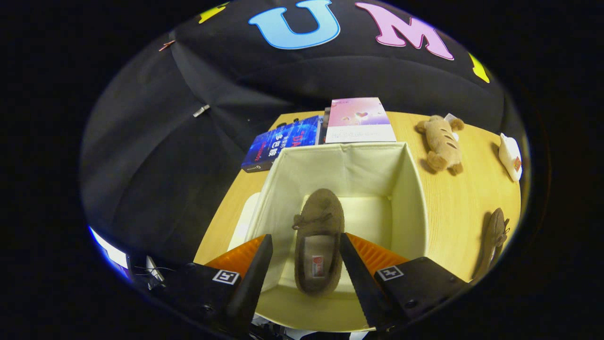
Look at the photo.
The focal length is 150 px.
closer to camera (the open box near (411, 189) vs the pink book near (360, 120)): The open box
the spot at pixel (229, 88) depth (from camera): 595 mm
more distant: the spot at pixel (249, 233) or the blue book near (282, 143): The blue book near (282, 143)
depth of the spot at pixel (264, 216): 188 mm
sensor-to-spot at pixel (247, 131) distance: 828 mm
camera depth of the spot at pixel (255, 182): 443 mm
the spot at pixel (417, 159) rearward offset from the spot at pixel (236, 269): 256 mm
